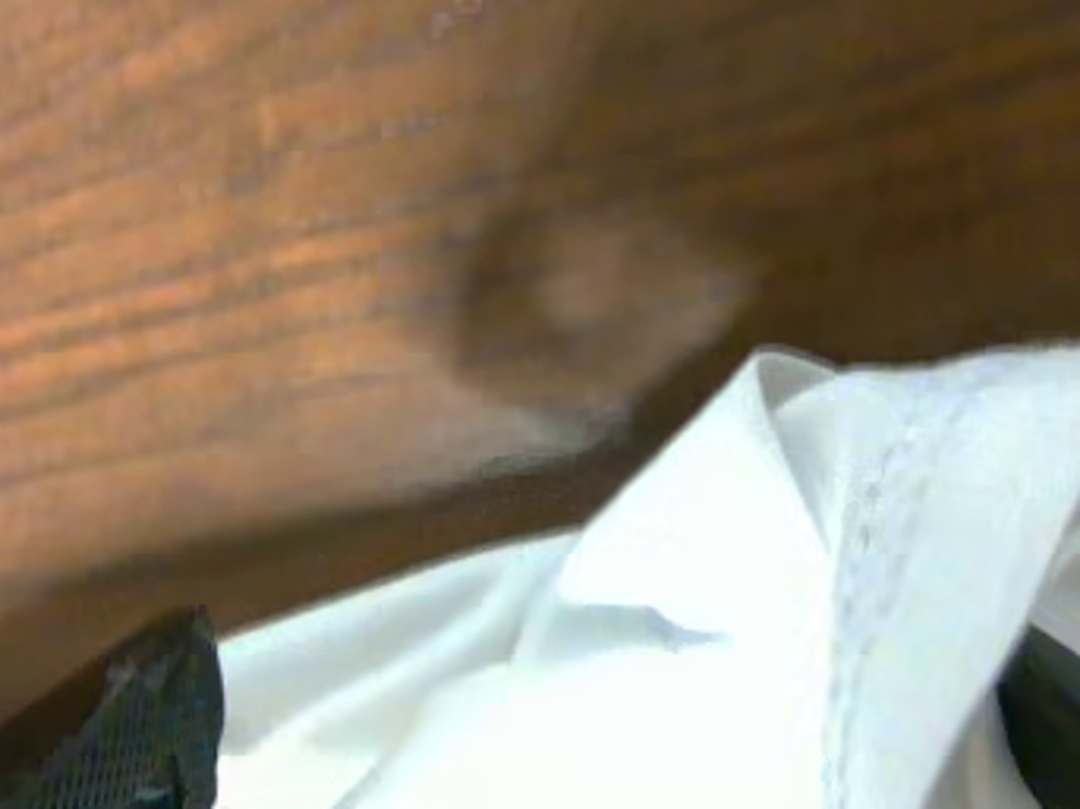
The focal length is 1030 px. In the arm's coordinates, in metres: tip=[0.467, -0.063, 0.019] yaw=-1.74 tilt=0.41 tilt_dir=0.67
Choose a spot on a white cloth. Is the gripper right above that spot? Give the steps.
White cloth: at (662, 694)
Spot straight below the gripper: (636, 584)
Error right in the picture ≈ 0.002 m
Error up in the picture ≈ -0.014 m
Picture right, in the arm's axes = (cos(yaw), sin(yaw)) = (cos(-1.74), sin(-1.74)) = (-0.168, -0.986)
Picture up, in the arm's axes = (-sin(yaw), cos(yaw)) = (0.986, -0.168)
Move = error right · picture right + error up · picture up = 0.002 · (-0.168, -0.986) + (-0.014) · (0.986, -0.168) = (-0.014, 0.000) m
Goal = tip + move = (0.467, -0.063) + (-0.014, 0.000) = (0.453, -0.063) m
Length of the move = √((-0.014)² + 0.000²) = 0.014 m
Lined up (within 0.02 m)? 0.014 < 0.02, so yes
